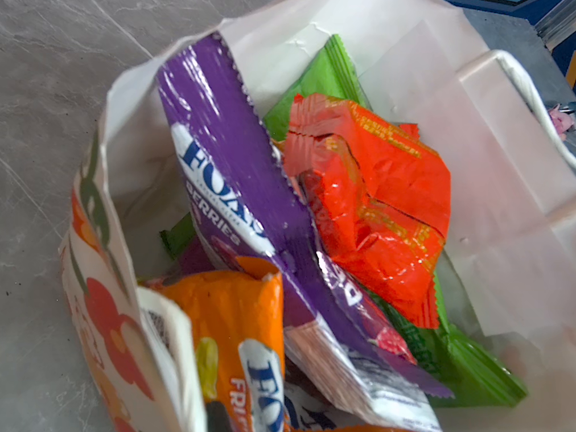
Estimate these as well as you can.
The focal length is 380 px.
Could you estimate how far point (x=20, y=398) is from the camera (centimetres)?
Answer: 25.8 cm from the camera.
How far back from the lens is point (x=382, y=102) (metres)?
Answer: That's 0.205 m.
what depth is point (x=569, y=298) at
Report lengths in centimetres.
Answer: I'd say 16.1 cm.
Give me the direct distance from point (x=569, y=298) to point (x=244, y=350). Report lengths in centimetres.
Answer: It comes to 12.3 cm.
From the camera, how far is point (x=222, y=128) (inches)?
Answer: Around 4.1 in.
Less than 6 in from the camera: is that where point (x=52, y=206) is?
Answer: No
